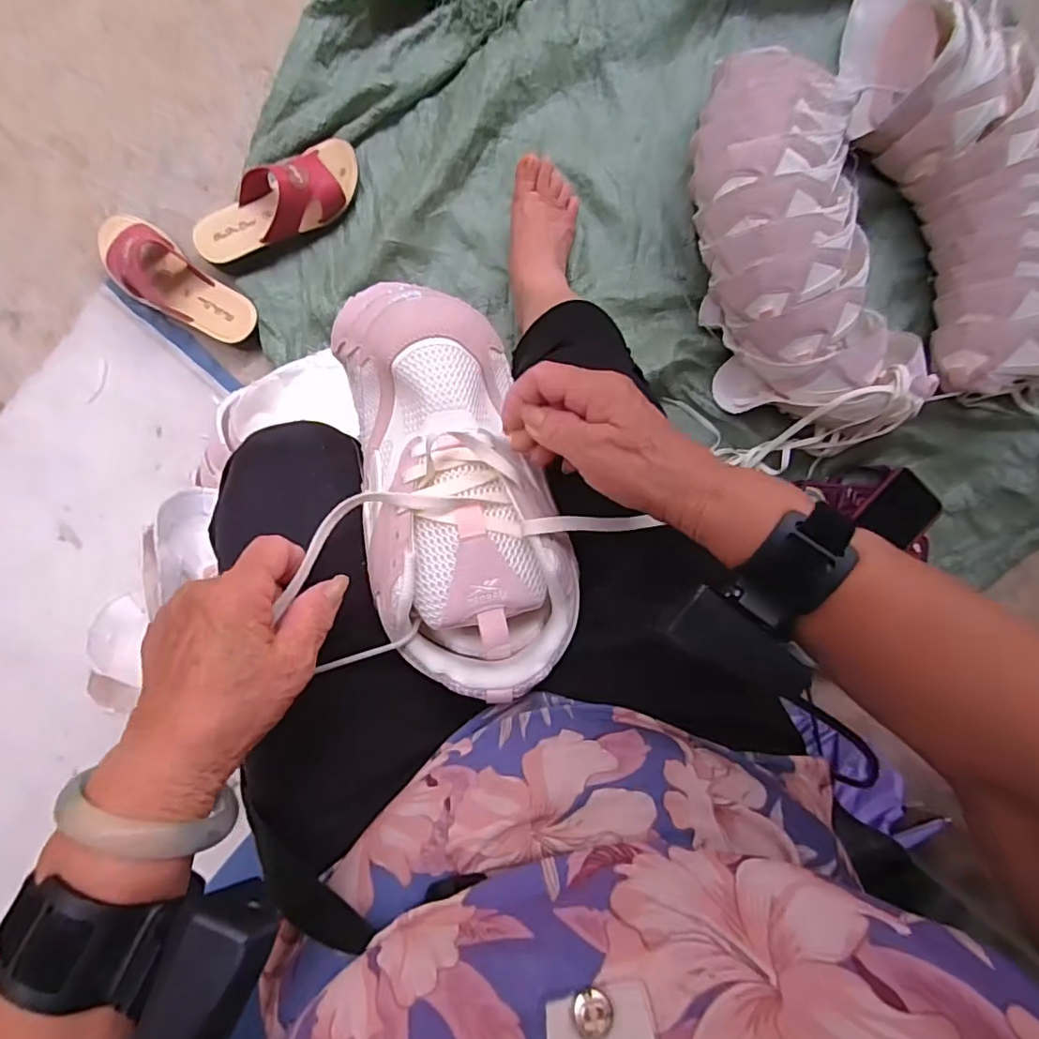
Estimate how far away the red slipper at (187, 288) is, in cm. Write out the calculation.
Edges: (100, 225), (246, 341)
Actual size across the view ≈ 23.2 cm
Apparent size = √((246 - 100)² + (341 - 225)²) = 186 px
Focal length ≈ 560 px
Distance from the camera = focal length × actual size / apparent size = 560 × 23.2 / 186 = 69.8 cm
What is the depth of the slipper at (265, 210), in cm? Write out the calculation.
Edges: (192, 234), (358, 170)
Actual size across the view ≈ 22.3 cm
Apparent size = √((358 - 192)² + (234 - 170)²) = 178 px
Distance from the camera = focal length × actual size / apparent size = 560 × 22.3 / 178 = 70.2 cm
